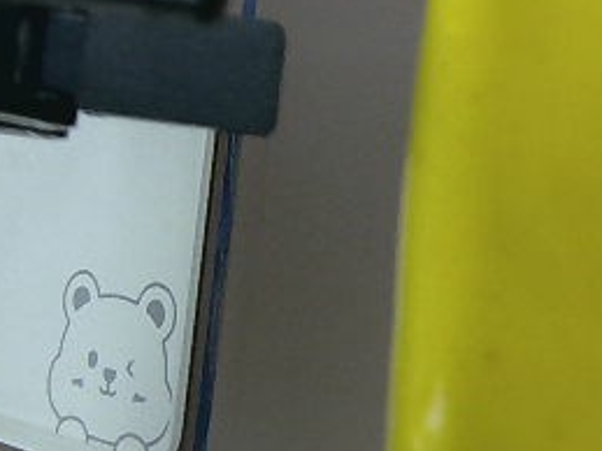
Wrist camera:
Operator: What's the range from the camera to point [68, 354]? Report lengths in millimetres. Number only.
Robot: 671
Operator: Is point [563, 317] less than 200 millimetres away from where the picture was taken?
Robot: yes
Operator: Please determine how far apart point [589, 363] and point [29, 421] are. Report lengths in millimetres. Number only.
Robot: 629
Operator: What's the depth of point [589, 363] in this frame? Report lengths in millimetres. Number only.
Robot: 103
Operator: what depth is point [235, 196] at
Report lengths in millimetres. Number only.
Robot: 587
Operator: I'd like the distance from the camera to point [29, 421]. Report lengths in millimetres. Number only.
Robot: 692
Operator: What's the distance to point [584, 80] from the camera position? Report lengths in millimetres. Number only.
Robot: 101
